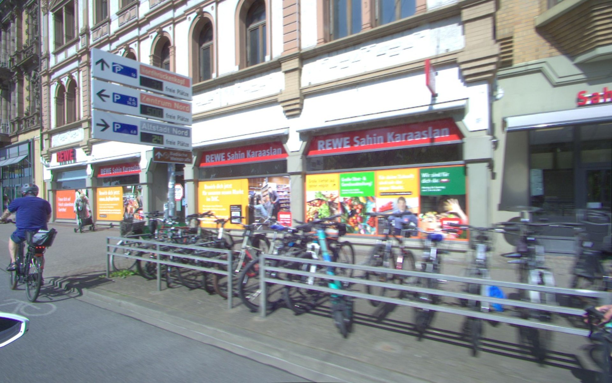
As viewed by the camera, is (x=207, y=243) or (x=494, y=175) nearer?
(x=207, y=243)

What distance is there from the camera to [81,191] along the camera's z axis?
16.7 metres

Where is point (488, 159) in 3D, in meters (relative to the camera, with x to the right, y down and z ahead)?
(3.74, -0.76, 6.43)

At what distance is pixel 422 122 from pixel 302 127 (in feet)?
10.2

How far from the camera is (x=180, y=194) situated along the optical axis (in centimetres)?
1333

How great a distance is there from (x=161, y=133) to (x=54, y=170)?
1542cm

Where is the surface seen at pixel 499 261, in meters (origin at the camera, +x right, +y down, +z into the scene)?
(4.15, 1.32, 6.72)

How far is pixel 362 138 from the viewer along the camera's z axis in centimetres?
814

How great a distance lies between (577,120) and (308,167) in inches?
240

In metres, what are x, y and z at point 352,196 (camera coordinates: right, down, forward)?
(1.23, -0.02, 8.32)

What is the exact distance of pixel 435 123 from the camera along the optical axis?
7192mm

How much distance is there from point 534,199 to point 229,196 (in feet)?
28.8

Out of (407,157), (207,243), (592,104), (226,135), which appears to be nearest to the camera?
(207,243)

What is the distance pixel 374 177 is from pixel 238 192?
187 inches

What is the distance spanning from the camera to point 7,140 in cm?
2211

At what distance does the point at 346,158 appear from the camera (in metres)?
11.6

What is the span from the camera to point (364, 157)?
13.1 meters

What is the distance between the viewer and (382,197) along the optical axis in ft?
26.0

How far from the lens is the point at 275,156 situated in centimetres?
967

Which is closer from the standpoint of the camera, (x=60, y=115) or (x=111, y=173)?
(x=111, y=173)

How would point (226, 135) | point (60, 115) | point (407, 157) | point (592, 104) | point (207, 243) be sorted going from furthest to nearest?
point (60, 115) → point (407, 157) → point (226, 135) → point (592, 104) → point (207, 243)

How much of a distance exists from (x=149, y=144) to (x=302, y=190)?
402cm

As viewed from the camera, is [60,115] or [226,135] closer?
[226,135]
